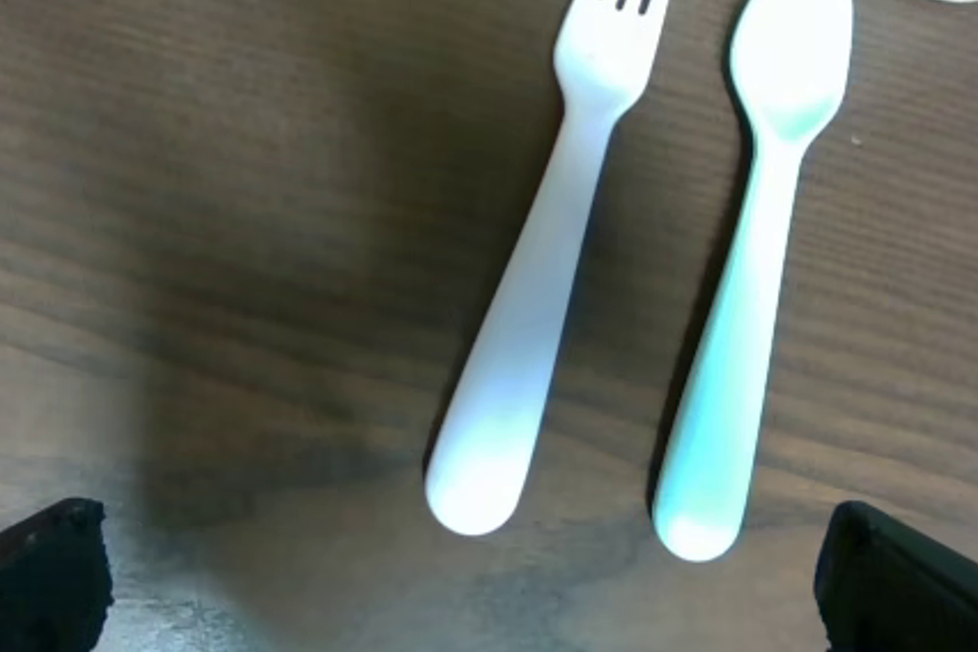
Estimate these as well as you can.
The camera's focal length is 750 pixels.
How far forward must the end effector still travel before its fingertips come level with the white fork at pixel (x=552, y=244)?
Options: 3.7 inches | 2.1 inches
3.7 inches
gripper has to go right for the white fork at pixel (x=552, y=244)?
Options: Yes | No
Yes
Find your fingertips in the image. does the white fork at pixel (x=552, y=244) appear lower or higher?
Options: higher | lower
higher
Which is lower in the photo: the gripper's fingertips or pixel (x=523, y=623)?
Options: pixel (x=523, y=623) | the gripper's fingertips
pixel (x=523, y=623)
